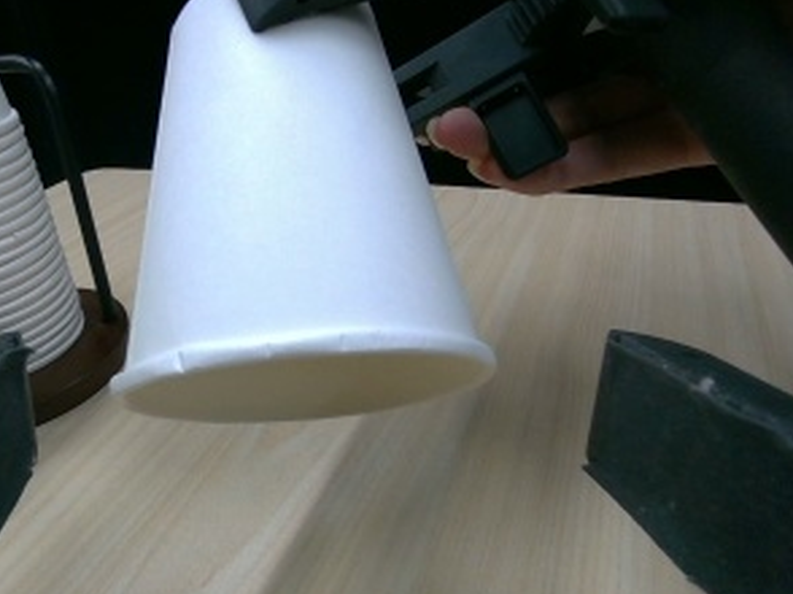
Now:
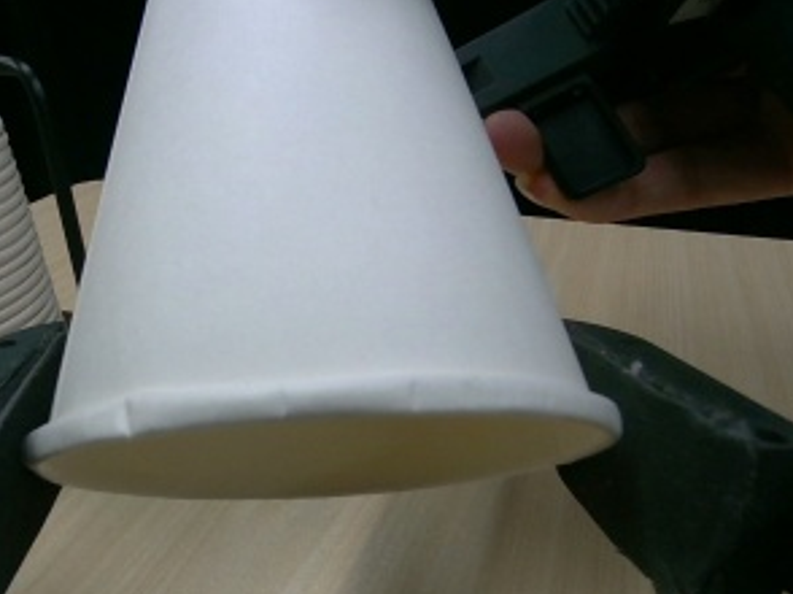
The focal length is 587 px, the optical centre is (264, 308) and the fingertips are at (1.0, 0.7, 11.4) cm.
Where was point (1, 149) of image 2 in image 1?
[19, 139]
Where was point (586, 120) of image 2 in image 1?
[523, 112]
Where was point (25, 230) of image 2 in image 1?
[41, 212]
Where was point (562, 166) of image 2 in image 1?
[504, 151]
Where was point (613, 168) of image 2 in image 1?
[544, 152]
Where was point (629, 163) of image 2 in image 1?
[557, 147]
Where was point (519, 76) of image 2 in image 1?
[469, 78]
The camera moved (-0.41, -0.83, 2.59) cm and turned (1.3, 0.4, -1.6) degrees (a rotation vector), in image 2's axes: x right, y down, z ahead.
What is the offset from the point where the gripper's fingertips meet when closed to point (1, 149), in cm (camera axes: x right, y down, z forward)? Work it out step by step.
Same point in image 1: (19, 139)
Lens distortion: small
Without the rotation = (19, 139) rotated by (-1.3, -0.4, 1.6) degrees = (20, 146)
Disparity in x = 20 - 1 = 19 px
Pixels from centre = 20 - 264 = -244 px
Depth = (focal length × move right - pixels from centre × move ahead) / disparity = (587 × (-0.41) - (-244) × 2.59) / 19 = (-240.67 - (-631.96)) / 19 = 391.29 / 19 = 20.6 cm
Right of the camera = (x - centre x) × depth / focal length = (1 - 264) × 20.6 / 587 = -9.2 cm
Down from the camera = (y - centre y) × depth / focal length = (149 - 308) × 20.6 / 587 = -5.6 cm
From the fingertips = (right, down, depth) - fingertips = (-9.2, -5.6, 20.6) - (1.0, 0.7, 11.4) = (-10.2, -6.3, 9.2) cm
Would the fingertips close on that exact spot? no
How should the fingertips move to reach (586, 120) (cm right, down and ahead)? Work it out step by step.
Same point in image 1: (523, 112)
Lens distortion: small
Without the rotation = (523, 112) rotated by (-1.3, -0.4, 1.6) degrees = (521, 134)
Disparity in x = 521 - 586 = -65 px
Pixels from centre = 521 - 264 = 257 px
Depth = (focal length × move right - pixels from centre × move ahead) / disparity = (587 × (-0.41) - 257 × 2.59) / (-65) = (-240.67 - 665.63) / (-65) = -906.3 / (-65) = 13.9 cm
Right of the camera = (x - centre x) × depth / focal length = (586 - 264) × 13.9 / 587 = 7.6 cm
Down from the camera = (y - centre y) × depth / focal length = (120 - 308) × 13.9 / 587 = -4.5 cm
From the fingertips = (right, down, depth) - fingertips = (7.6, -4.5, 13.9) - (1.0, 0.7, 11.4) = (6.6, -5.2, 2.5) cm
Would the fingertips close on that exact spot? no
